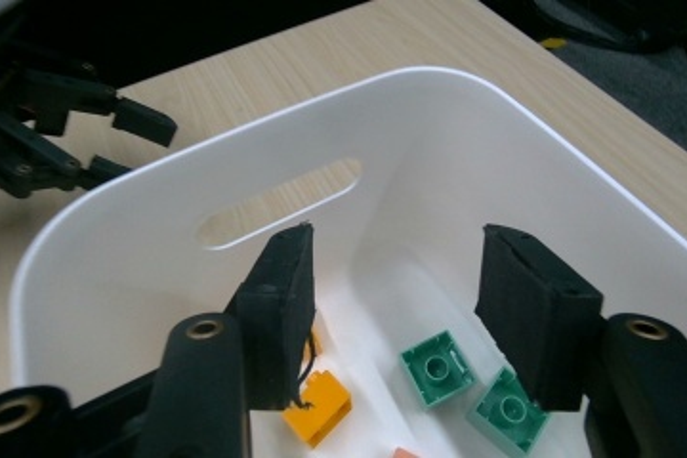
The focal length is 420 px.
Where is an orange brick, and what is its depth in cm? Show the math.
Location: (317, 405)
Edge pixels: (293, 430), (341, 383)
Size in the image = √((341 - 293)² + (430 - 383)²) = 67 px
Physical size ≈ 3.1 cm
Depth = focal length × physical size / size in the image = 420 × 3.1 / 67 = 19.4 cm
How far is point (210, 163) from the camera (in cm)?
15.5
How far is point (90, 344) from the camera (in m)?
0.141
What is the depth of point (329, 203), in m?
0.212
